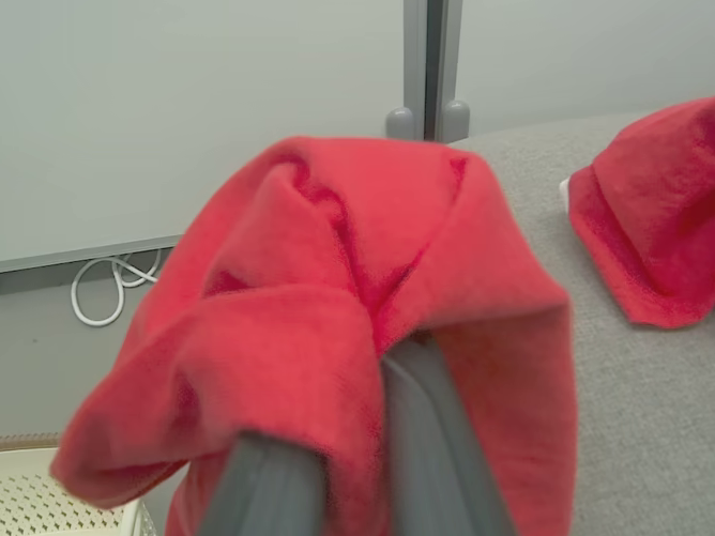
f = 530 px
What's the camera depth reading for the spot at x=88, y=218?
Approximately 0.735 meters
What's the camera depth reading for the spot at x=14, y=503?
Approximately 0.505 meters
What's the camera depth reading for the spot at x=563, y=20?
Approximately 0.649 meters
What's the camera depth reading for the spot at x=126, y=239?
Approximately 0.770 meters
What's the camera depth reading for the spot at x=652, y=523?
Approximately 0.198 meters
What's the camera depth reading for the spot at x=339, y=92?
Approximately 0.673 meters
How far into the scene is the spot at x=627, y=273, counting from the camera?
Approximately 0.265 meters
